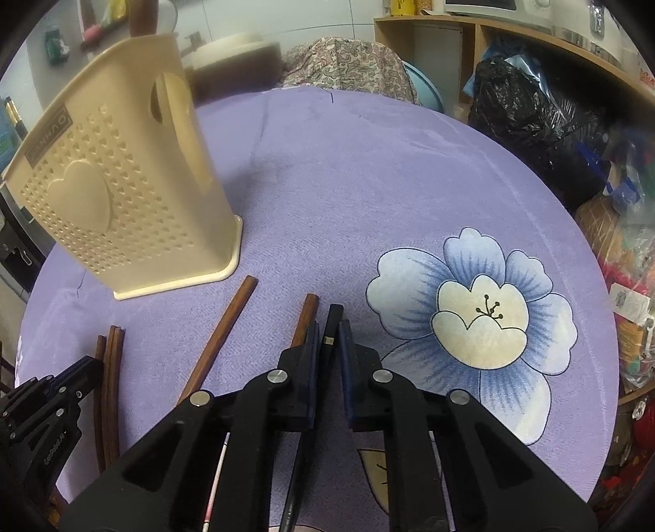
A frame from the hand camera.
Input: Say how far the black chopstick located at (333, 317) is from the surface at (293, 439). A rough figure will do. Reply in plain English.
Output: Roughly 7 centimeters.
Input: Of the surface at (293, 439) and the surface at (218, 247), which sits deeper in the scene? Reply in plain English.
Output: It's the surface at (218, 247).
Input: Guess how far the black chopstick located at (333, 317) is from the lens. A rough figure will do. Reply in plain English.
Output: 13 centimeters or so.
